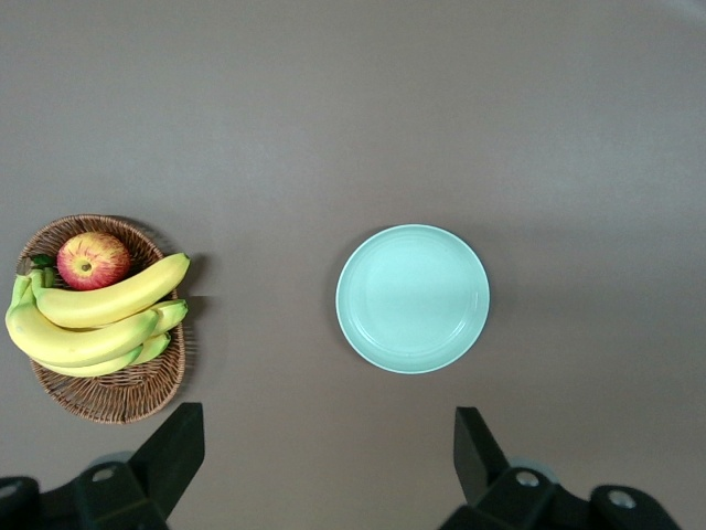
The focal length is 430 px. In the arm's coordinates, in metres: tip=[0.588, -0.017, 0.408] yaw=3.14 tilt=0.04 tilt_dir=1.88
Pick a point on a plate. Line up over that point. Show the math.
Plate: pixel (412, 298)
Spot straight below the gripper: (344, 279)
Gap right in the picture ≈ 0.088 m
Gap up in the picture ≈ -0.030 m
Picture right, in the arm's axes = (cos(yaw), sin(yaw)) = (cos(3.14), sin(3.14)) = (-1.000, 0.002)
Picture up, in the arm's axes = (-sin(yaw), cos(yaw)) = (-0.002, -1.000)
Move = gap right × picture right + gap up × picture up = 0.088 × (-1.000, 0.002) + (-0.030) × (-0.002, -1.000) = (-0.088, 0.030) m
New position = tip + move = (0.588, -0.017) + (-0.088, 0.030) = (0.500, 0.013) m
Length of the move = √((-0.088)² + 0.030²) = 0.093 m
Lined up before the move (within 0.02 m)? 0.093 ≥ 0.02, so no
